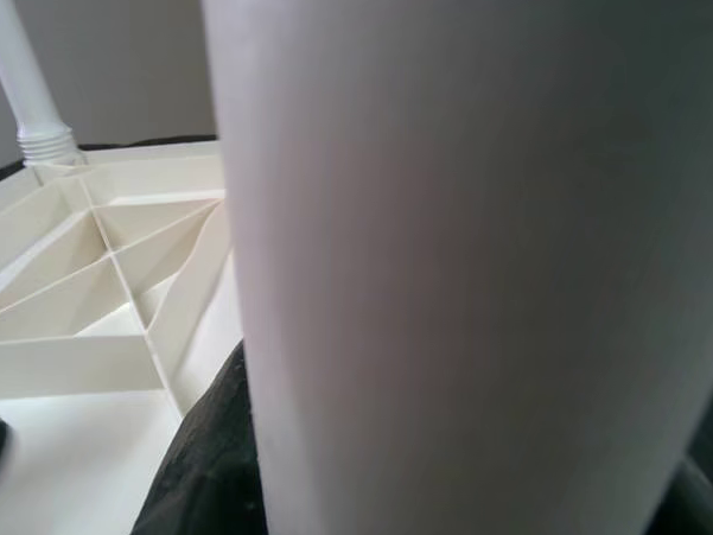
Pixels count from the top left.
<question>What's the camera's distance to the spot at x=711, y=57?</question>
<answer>About 44 millimetres.</answer>
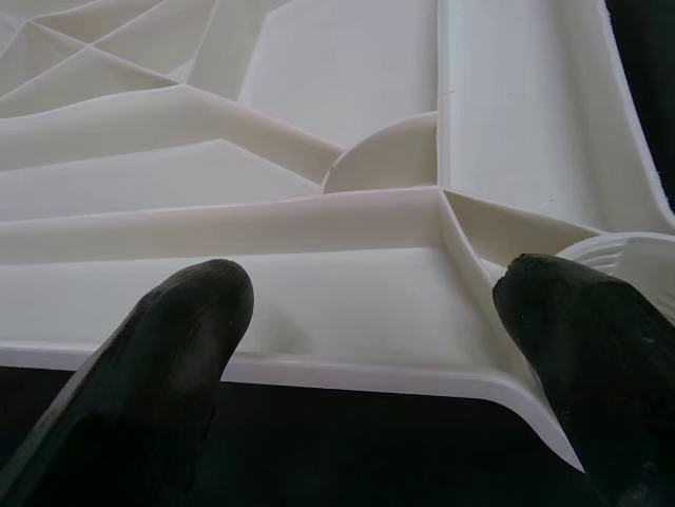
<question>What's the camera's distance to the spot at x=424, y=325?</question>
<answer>About 126 millimetres.</answer>
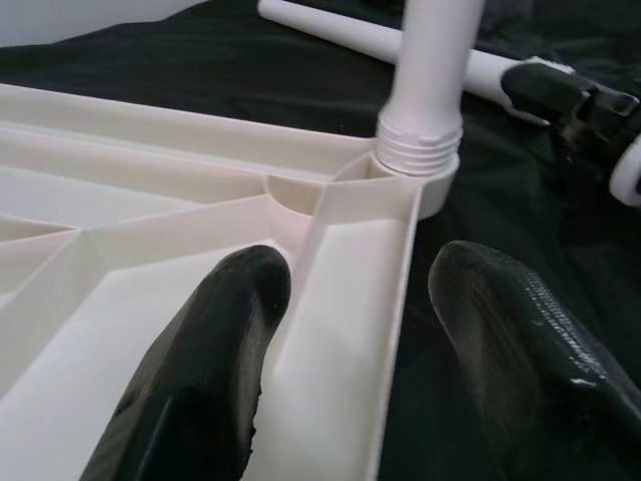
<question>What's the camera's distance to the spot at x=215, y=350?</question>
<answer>About 62 millimetres.</answer>
